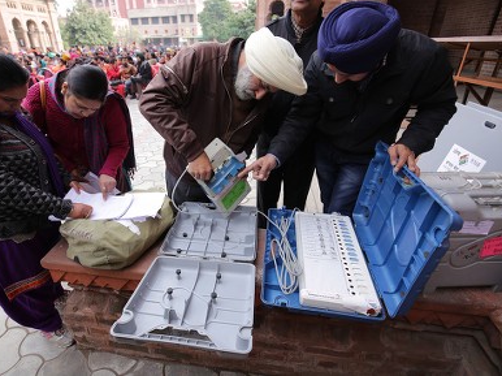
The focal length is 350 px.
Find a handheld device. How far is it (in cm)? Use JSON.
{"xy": [225, 177], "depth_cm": 153.1}
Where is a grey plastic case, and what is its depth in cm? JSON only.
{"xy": [198, 284], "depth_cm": 128.8}
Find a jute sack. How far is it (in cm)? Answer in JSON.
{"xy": [113, 240], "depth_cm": 142.2}
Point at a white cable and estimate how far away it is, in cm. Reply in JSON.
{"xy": [285, 255], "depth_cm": 139.6}
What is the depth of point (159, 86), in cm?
156.7
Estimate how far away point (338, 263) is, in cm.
130.5
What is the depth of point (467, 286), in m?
1.392
